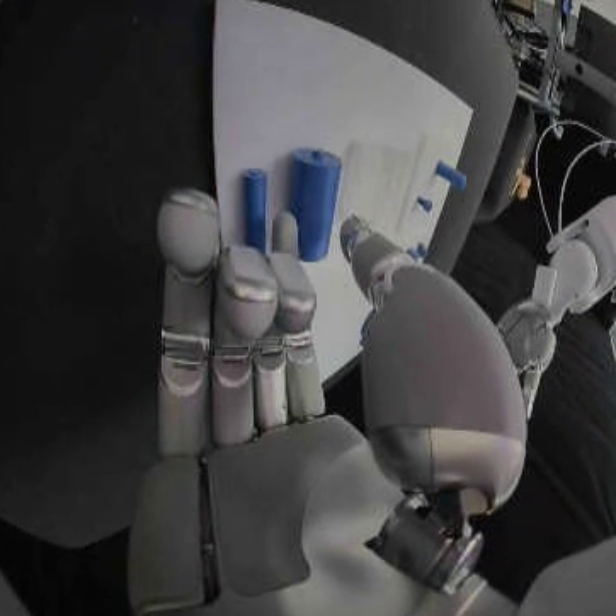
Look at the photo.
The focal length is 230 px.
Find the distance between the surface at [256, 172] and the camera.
About 0.119 m.
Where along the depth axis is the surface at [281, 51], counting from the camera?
About 0.097 m.
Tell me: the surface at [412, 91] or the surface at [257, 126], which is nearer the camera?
The surface at [257, 126].
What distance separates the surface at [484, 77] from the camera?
About 0.219 m.
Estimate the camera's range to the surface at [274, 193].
About 0.149 m.
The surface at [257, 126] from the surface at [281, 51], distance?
About 0.039 m.
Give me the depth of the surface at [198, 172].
About 0.114 m.
